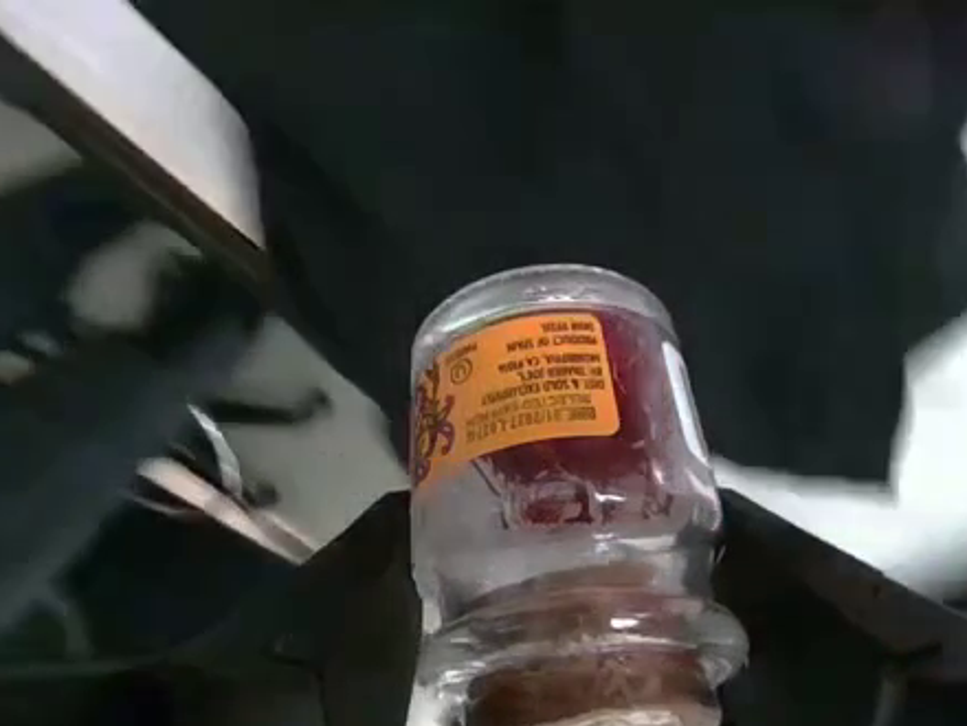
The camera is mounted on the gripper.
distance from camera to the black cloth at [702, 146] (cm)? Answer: 15.2
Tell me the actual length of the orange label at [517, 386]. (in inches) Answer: 1.1
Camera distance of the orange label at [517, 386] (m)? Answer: 0.088
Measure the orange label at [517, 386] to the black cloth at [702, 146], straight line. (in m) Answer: 0.092
